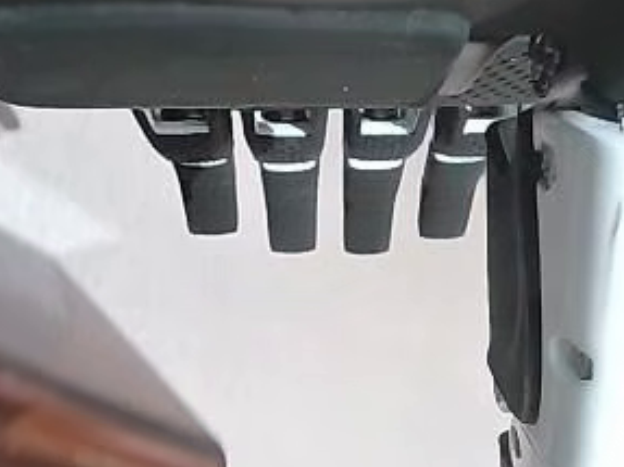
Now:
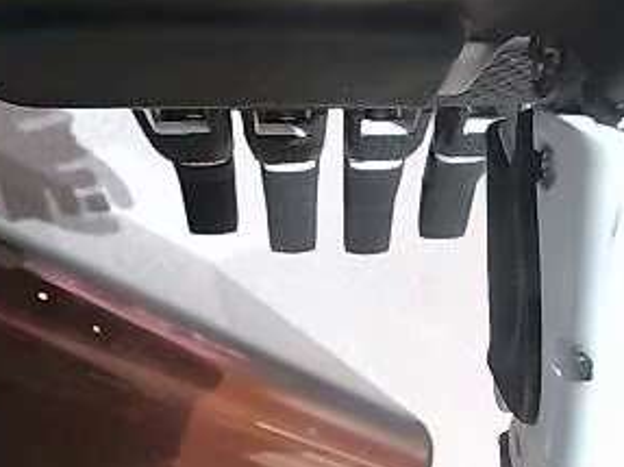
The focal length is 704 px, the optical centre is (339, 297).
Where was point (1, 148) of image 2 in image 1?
out of view
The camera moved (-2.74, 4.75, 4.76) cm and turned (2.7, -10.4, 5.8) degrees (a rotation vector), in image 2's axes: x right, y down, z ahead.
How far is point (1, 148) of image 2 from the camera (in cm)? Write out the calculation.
Same point in image 1: out of view, so can't triangulate
Depth by eye ~ 52.1 cm
